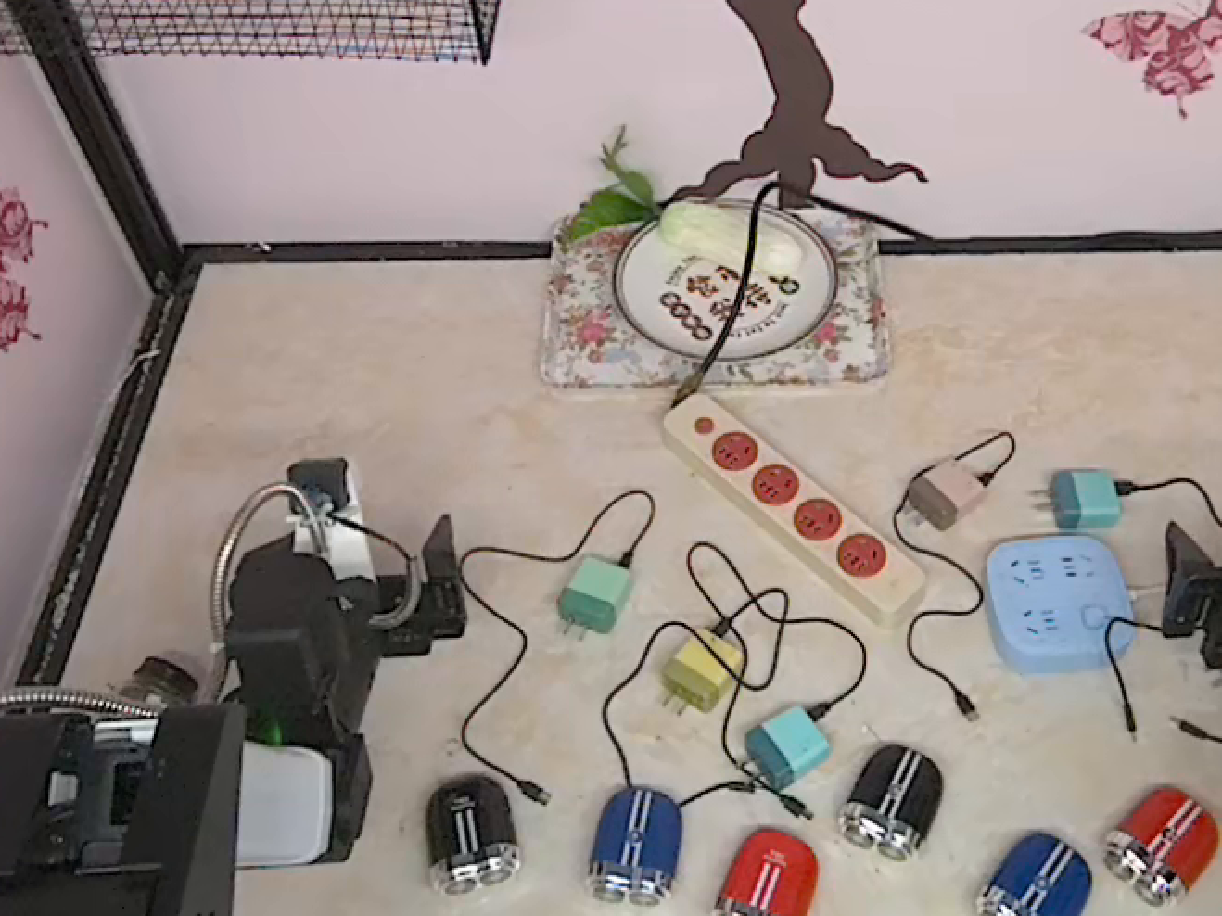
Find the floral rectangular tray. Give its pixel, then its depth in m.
(586, 340), 1.159 m
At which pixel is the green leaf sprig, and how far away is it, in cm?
(631, 203), 121.1 cm
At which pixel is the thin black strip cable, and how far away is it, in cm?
(891, 238), 125.2 cm
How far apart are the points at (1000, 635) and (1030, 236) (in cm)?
44.9
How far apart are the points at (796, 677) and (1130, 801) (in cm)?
24.0
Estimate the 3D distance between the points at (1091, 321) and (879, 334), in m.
0.194
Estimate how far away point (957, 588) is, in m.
1.007
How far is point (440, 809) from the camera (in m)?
0.872
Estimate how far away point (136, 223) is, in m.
1.190
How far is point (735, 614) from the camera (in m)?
0.985
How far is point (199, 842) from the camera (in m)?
0.491
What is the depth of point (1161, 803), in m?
0.884
